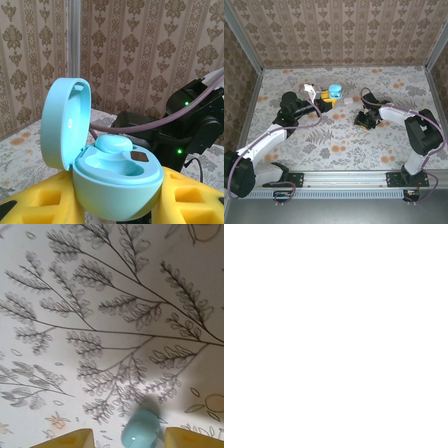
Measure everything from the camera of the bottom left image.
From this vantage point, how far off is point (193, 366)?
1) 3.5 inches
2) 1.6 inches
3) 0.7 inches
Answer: 1)
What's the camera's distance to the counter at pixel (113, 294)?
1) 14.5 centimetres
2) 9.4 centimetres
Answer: 2)
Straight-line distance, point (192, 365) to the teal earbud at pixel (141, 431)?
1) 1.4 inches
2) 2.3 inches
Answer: 1)
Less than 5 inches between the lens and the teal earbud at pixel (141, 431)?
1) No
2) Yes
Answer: 2)
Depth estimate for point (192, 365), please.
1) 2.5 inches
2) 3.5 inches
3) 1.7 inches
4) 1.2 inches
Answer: 2)
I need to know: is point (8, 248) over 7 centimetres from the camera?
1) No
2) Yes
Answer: 2)
